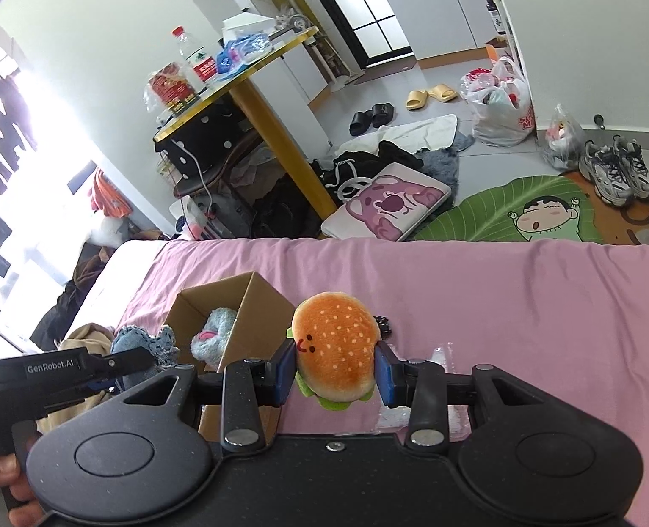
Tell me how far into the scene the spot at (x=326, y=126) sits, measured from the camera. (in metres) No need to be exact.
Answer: I'd say 2.00 metres.
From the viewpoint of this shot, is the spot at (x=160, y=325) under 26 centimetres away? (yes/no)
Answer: no
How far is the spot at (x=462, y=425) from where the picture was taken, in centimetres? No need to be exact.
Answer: 20 centimetres or so.
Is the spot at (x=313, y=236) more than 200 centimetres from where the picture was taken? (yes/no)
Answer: no
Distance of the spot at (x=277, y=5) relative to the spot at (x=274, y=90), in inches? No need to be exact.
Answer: approx 67 inches
